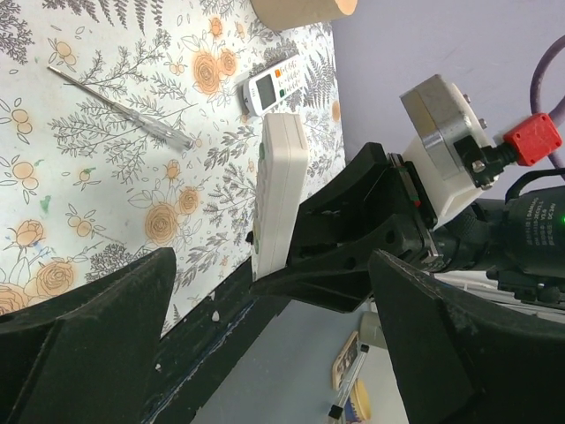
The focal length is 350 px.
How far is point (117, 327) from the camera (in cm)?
9.6
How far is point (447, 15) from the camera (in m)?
0.589
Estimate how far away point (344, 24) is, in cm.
66.9
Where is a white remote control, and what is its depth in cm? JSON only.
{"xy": [283, 149], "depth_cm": 16.2}
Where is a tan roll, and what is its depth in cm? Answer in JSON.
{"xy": [279, 15], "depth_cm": 43.9}
